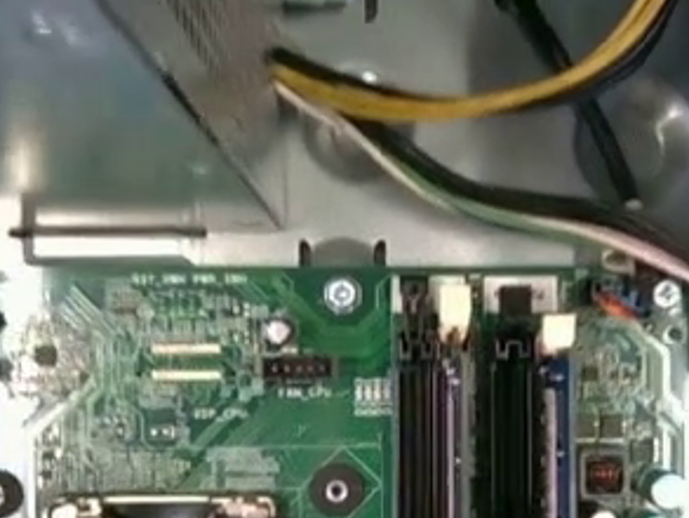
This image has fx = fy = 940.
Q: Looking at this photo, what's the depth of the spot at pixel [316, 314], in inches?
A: 8.2 inches
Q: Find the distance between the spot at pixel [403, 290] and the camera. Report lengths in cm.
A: 20.4 centimeters
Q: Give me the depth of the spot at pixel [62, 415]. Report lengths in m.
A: 0.207 meters
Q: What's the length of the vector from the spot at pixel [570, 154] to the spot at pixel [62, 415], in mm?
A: 129 millimeters
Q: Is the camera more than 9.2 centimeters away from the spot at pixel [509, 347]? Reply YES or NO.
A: YES
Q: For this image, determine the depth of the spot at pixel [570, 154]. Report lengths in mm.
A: 219 millimeters
